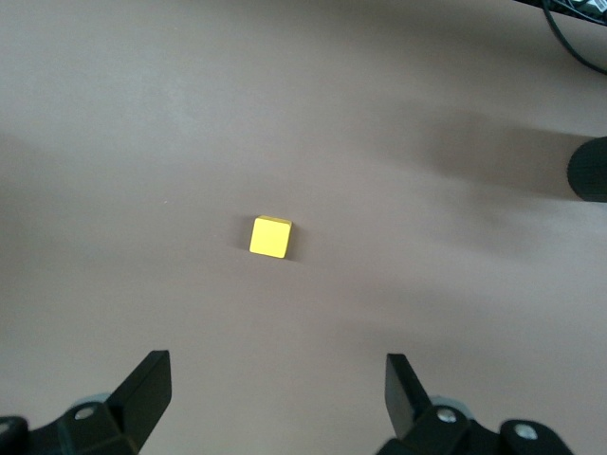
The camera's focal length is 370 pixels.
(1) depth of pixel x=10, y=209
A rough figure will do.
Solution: It's about 23 inches away.
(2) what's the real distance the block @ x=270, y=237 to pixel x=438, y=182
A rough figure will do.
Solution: Just about 10 inches.
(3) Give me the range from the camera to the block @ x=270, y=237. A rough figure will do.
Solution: Estimated at 20 inches.
